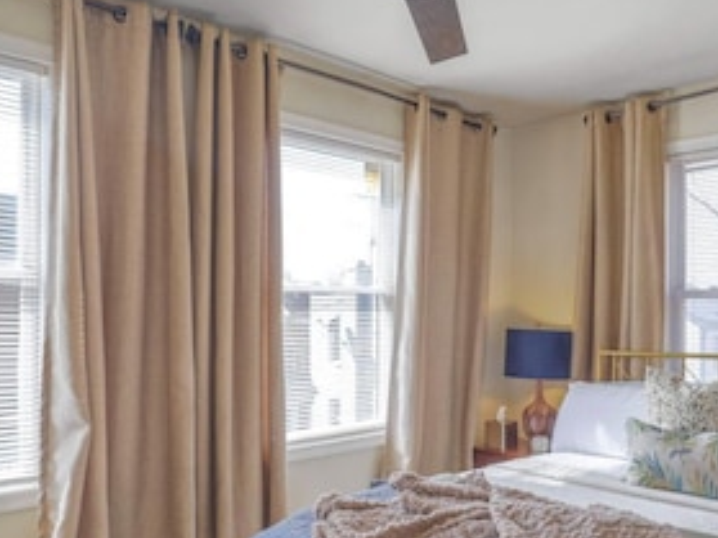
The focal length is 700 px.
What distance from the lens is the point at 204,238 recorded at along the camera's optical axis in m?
2.80

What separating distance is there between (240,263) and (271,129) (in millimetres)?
598

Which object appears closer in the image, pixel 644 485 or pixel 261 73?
pixel 644 485

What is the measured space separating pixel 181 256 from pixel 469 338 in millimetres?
1783

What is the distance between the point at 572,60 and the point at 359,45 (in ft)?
3.20

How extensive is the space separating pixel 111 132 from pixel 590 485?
7.04ft

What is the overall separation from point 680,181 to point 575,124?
755 mm

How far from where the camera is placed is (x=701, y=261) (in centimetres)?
336

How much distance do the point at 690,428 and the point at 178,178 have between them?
7.01 feet

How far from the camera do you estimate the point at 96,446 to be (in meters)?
2.45

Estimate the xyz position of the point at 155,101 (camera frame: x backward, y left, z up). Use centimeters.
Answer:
(-279, 75, 62)

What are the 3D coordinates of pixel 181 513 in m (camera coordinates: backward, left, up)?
(-2.66, 0.65, -0.93)

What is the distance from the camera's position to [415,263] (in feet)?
11.6

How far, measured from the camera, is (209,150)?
2.83 meters

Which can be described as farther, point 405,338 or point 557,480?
point 405,338

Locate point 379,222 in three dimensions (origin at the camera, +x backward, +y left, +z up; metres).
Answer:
(-3.66, -0.13, 0.23)

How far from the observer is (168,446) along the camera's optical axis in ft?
8.86

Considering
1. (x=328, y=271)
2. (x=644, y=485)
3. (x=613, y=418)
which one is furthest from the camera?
(x=328, y=271)

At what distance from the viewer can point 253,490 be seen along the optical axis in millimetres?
2881

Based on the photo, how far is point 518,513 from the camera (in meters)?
1.76

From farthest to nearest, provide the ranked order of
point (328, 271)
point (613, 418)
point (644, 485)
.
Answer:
point (328, 271)
point (613, 418)
point (644, 485)

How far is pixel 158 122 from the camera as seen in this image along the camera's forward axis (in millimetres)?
2779
